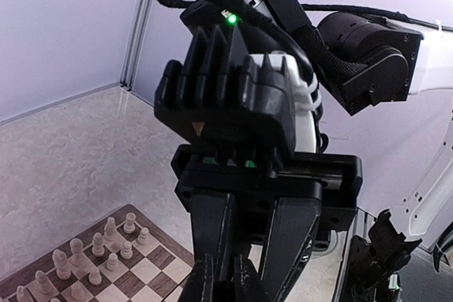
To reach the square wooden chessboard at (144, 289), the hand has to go left.
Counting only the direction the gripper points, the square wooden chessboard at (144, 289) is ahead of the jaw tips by 0.121 m.
